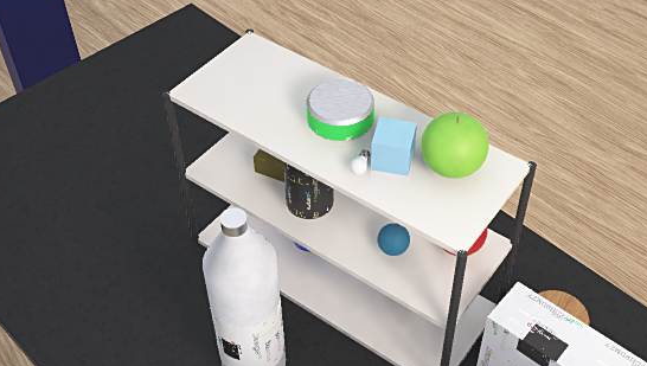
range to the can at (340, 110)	40.3 inches
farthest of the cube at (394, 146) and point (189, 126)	point (189, 126)
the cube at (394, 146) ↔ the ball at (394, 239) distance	6.2 inches
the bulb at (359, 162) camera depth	38.7 inches
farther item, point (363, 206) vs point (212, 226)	point (212, 226)
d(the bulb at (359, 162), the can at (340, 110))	3.1 inches
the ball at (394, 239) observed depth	42.2 inches
